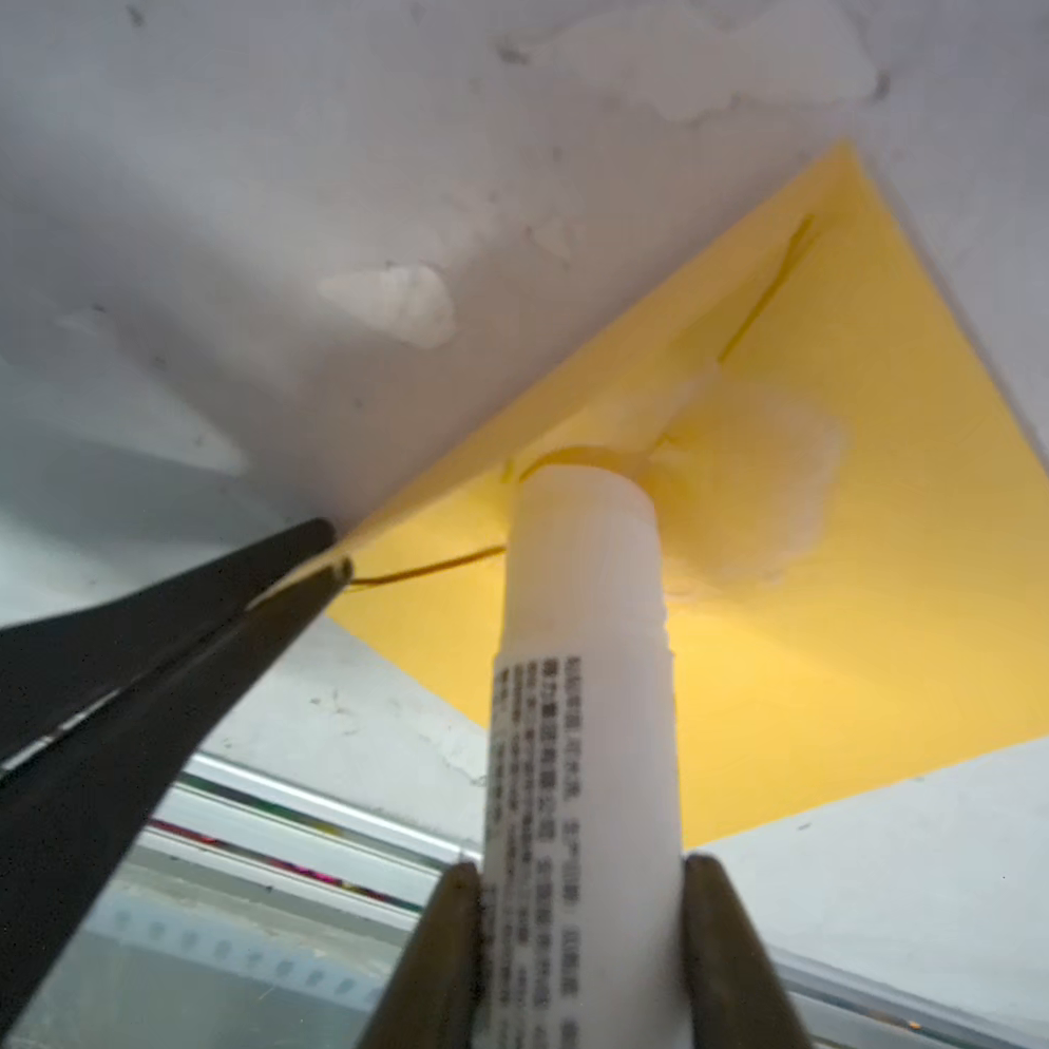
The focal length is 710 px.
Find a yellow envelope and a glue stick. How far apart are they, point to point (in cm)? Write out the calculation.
Yellow envelope: pixel (941, 637), depth ≈ 12.1 cm
Glue stick: pixel (583, 1021), depth ≈ 7.1 cm
Offset in the image plane ≈ 6.7 cm
Depth offset = 12.1 − 7.1 = 5.0 cm
Total distance = √(offset in the image plane² + depth offset²) = √(6.7² + 5.0²) = 8.4 cm
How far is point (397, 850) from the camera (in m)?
0.191
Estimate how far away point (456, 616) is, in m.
0.128
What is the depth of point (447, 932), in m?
0.077
